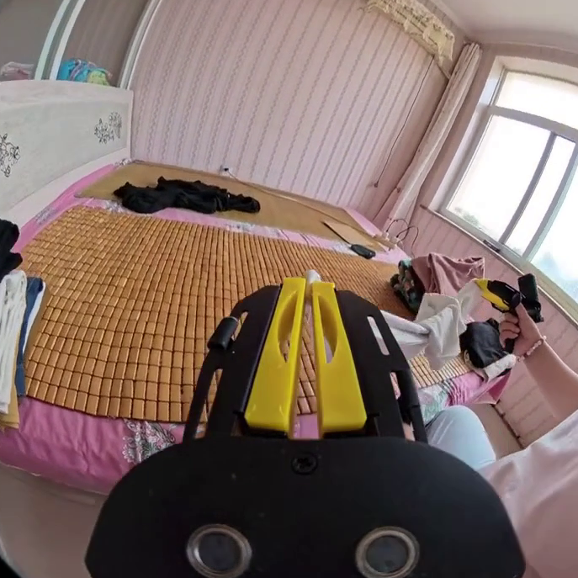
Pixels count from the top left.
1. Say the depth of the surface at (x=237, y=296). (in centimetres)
Depth: 79.7 centimetres.
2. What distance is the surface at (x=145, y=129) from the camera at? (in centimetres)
Looks like 153.2 centimetres.
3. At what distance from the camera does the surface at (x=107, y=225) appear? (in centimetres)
84.2 centimetres or so.
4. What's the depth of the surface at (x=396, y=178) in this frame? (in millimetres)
Its depth is about 2363 millimetres.
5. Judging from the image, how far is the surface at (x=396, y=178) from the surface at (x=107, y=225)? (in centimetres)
I get 271.8 centimetres.
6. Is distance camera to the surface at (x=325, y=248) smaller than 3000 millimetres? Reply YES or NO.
YES
